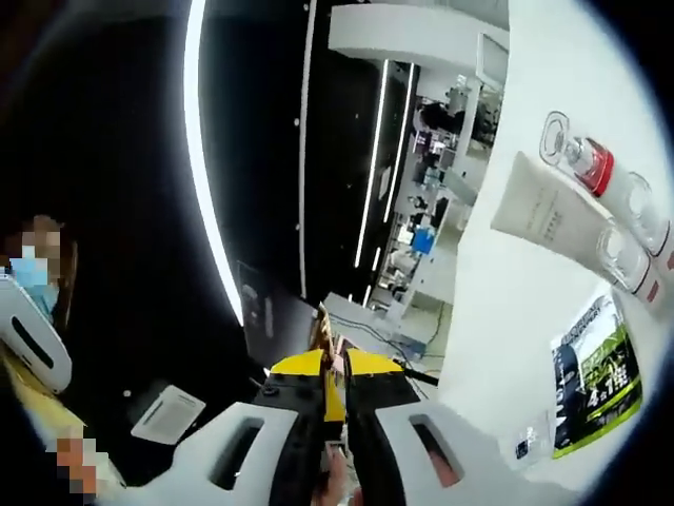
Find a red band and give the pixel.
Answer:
[603, 173]

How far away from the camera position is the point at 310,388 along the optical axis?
7.2 cm

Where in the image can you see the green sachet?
(598, 386)

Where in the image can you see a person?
(36, 273)

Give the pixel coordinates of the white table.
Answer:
(527, 285)

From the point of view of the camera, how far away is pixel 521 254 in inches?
13.76

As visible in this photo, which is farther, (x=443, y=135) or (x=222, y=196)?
(x=443, y=135)

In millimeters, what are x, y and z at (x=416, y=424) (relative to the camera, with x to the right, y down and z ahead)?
(25, 51, 49)

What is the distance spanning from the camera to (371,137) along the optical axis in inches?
165.30

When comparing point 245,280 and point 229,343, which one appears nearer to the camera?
point 245,280

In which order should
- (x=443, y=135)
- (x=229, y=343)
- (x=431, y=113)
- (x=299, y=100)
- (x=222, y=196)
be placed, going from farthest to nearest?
(x=443, y=135)
(x=431, y=113)
(x=229, y=343)
(x=299, y=100)
(x=222, y=196)

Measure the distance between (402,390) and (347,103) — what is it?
406.6cm

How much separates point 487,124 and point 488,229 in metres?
2.888

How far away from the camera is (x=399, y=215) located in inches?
224.37

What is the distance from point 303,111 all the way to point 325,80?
32.33 inches

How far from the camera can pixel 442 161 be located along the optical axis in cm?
336.4

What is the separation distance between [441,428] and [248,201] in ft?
8.888

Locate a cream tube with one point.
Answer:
(548, 211)

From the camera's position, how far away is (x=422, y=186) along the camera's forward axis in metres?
5.041

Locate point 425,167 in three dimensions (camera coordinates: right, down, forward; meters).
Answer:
(2.214, -2.089, 4.783)

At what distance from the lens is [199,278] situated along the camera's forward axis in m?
2.077

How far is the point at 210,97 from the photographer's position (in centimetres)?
146.6
